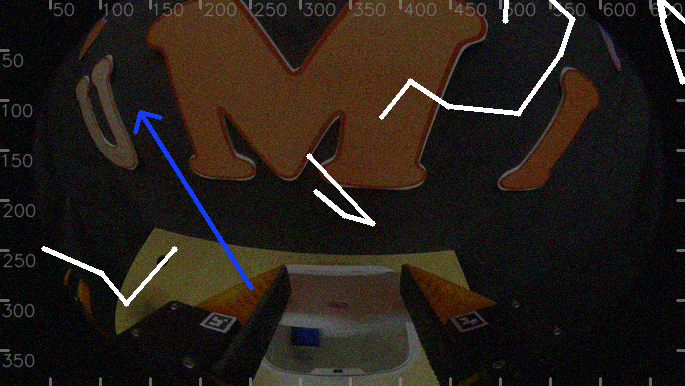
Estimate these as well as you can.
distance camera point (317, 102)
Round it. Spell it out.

nineteen centimetres

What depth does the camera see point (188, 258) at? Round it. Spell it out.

fifty-eight centimetres

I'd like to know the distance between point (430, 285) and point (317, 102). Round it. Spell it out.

twenty centimetres

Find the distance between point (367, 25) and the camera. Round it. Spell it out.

thirteen centimetres

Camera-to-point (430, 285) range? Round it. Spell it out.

eleven centimetres

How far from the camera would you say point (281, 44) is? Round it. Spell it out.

fourteen centimetres

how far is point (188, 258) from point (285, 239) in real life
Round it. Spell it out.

forty-two centimetres

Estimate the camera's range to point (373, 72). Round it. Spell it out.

sixteen centimetres

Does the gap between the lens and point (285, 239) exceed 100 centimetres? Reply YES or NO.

NO

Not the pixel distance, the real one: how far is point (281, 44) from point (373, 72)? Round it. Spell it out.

nine centimetres

